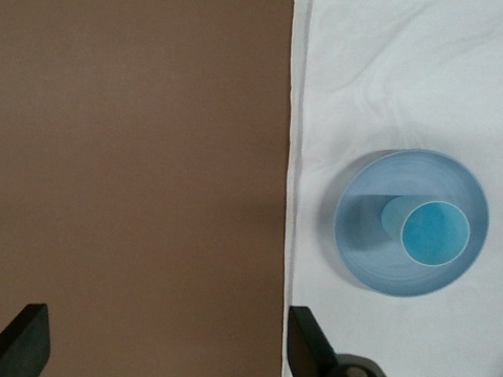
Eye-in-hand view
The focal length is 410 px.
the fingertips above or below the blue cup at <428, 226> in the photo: below
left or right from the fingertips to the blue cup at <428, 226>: right
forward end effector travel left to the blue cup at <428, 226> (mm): 327
